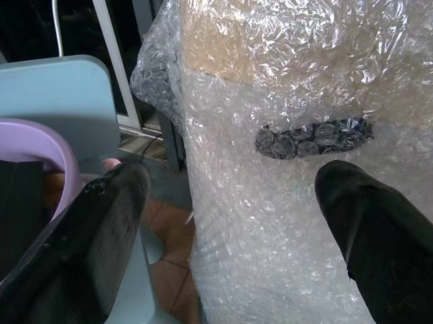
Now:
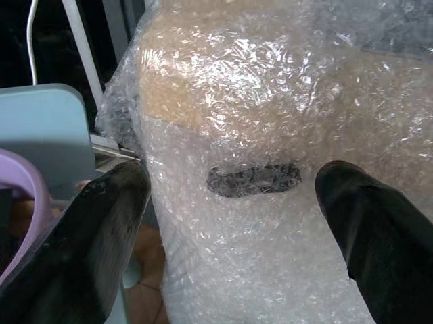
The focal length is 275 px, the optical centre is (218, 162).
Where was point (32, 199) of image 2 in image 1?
[62, 172]
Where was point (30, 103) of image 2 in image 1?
[57, 76]
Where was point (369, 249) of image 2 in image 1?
on the gripper
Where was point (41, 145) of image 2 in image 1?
[69, 119]
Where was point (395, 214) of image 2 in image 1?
on the gripper
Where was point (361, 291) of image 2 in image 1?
on the gripper
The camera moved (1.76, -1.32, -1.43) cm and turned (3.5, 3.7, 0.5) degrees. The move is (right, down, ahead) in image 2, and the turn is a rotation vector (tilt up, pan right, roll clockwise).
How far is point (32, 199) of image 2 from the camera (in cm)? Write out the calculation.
Same point in image 1: (62, 172)
Lens distortion: small
Without the rotation = (62, 172) rotated by (-3.5, -3.7, -0.5) degrees = (37, 191)
Disparity in y = 191 - 199 = -8 px, too small to triangulate
Depth ≈ 38.4 cm
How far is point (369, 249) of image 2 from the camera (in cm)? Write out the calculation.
Same point in image 1: it moves with the camera, so can't triangulate
Depth ≈ 7.1 cm
